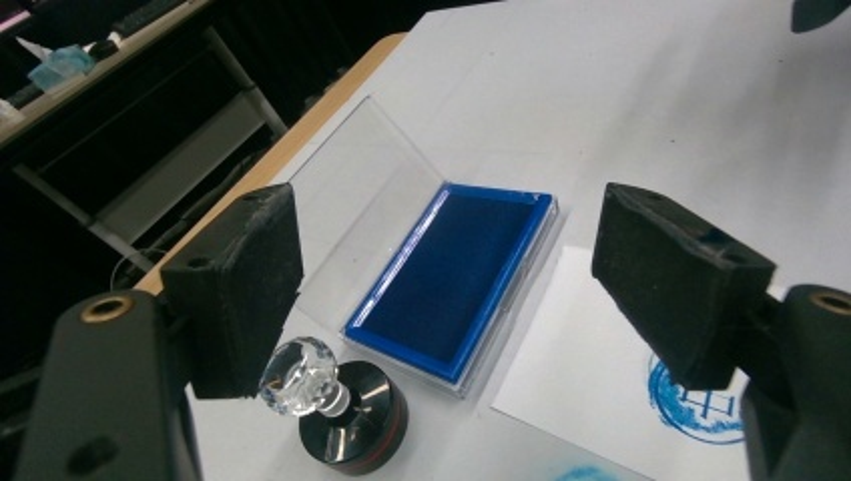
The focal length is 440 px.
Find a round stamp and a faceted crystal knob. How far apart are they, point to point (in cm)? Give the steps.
Round stamp: pixel (699, 411), depth ≈ 18.3 cm
Faceted crystal knob: pixel (302, 389), depth ≈ 18.0 cm
Gap across the image ≈ 16.7 cm
Depth gap = 18.3 - 18.0 = 0.3 cm
Distance = sqrt(gap across the image^2 + depth gap^2) = sqrt(16.7^2 + 0.3^2) = 16.7 cm
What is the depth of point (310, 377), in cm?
18.1
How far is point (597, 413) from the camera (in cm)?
19.8
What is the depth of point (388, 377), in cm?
22.7
